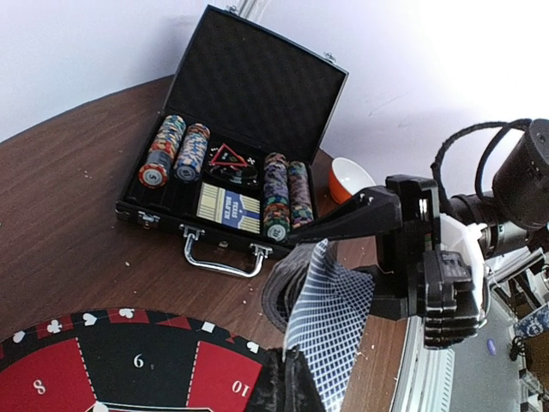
> Tell which is farther away: pixel [226, 129] or pixel [387, 374].
pixel [226, 129]
> Does pixel [75, 63] lie beyond 21 cm of the camera?
yes
> How far is pixel [382, 283] from me, looking through this camera (centimetres)?
20.1
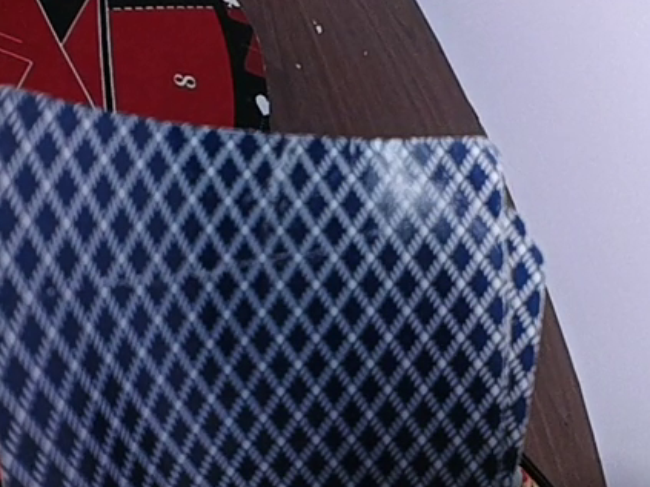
> Tell which is farther away: pixel [329, 437] or pixel [16, 14].
pixel [16, 14]
> Does pixel [646, 120] lie beyond 16 cm of the camera?
yes
> How far is pixel [615, 212] from me, looking through this camera (centimetres)?
42.5
